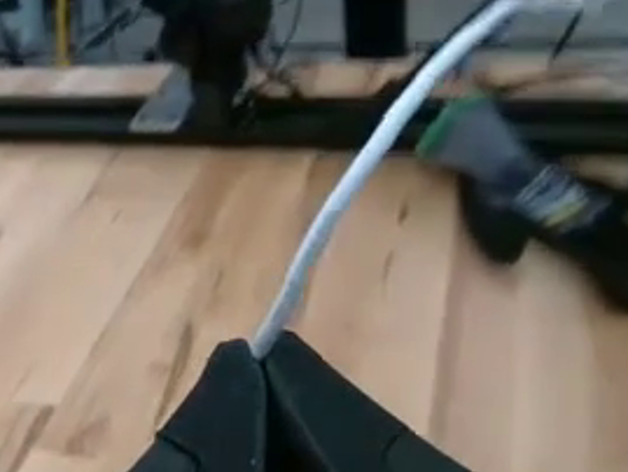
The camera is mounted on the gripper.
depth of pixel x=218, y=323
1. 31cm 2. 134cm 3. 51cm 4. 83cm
3
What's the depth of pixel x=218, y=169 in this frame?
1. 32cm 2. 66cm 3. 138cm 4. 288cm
2
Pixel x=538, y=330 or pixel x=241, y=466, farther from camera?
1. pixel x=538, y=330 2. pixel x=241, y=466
1
